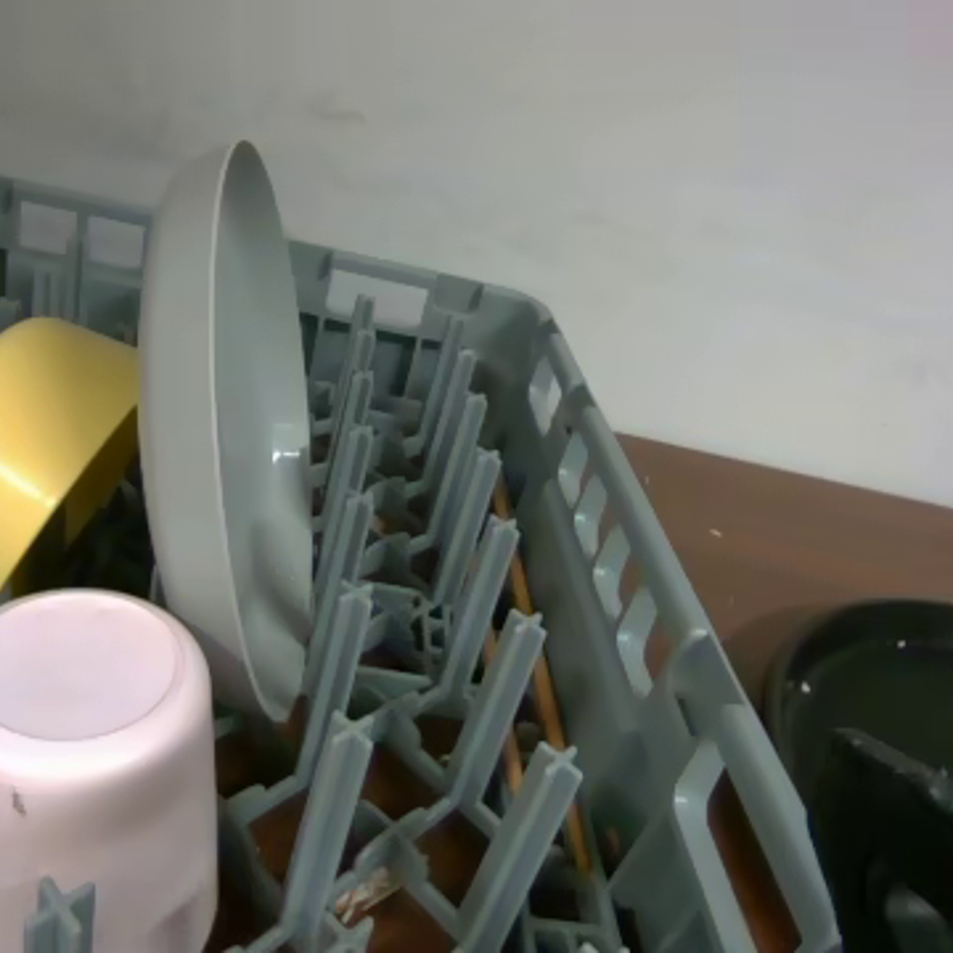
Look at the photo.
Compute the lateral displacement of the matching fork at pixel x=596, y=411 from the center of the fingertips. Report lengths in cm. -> Not in view.
